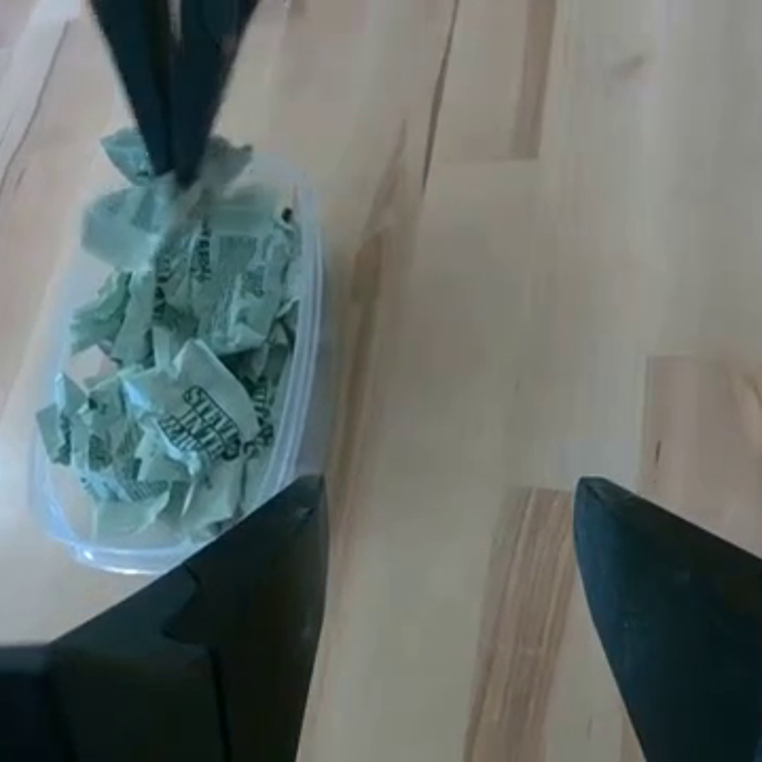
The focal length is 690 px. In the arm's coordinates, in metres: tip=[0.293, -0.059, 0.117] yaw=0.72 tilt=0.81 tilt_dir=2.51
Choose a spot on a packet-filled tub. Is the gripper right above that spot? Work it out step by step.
Packet-filled tub: at (147, 551)
Going straight down, the gripper lands at: (508, 602)
Offset right in the image: about -0.103 m
Offset up in the image: about 0.013 m
Image right, in the arm's axes = (cos(yaw), sin(yaw)) = (cos(0.72), sin(0.72)) = (0.752, 0.659)
Image up, in the arm's axes = (-sin(yaw), cos(yaw)) = (-0.659, 0.752)
Move = offset right * image right + offset up * image up = -0.103 * (0.752, 0.659) + 0.013 * (-0.659, 0.752) = (-0.086, -0.058) m
Target = tip + move = (0.293, -0.059) + (-0.086, -0.058) = (0.207, -0.117) m
Distance to move = sqrt((-0.086)^2 + (-0.058)^2) = 0.104 m
Lined up (within 0.02 m)? 0.104 >= 0.02, so no
